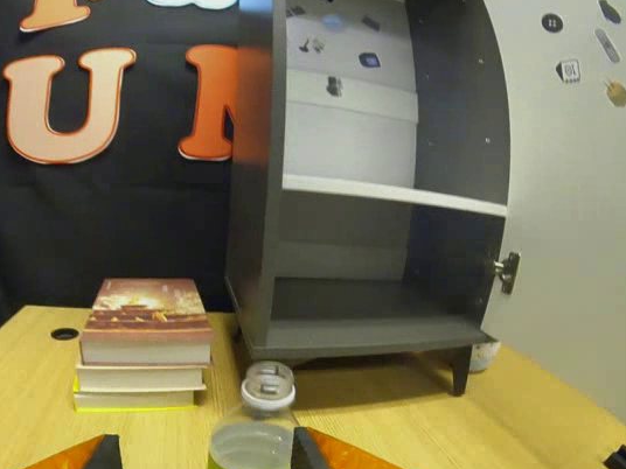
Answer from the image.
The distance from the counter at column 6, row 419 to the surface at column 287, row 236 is 55.1 centimetres.
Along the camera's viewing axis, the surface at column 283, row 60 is 36.8 centimetres out.
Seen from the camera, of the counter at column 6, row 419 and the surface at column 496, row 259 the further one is the surface at column 496, row 259.
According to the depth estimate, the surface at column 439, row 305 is 61.1 centimetres from the camera.
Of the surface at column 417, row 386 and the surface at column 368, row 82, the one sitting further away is the surface at column 368, row 82.
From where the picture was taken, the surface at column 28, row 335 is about 51.5 centimetres away.
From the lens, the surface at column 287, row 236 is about 65.8 centimetres away.
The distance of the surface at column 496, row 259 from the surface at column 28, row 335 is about 81.3 centimetres.
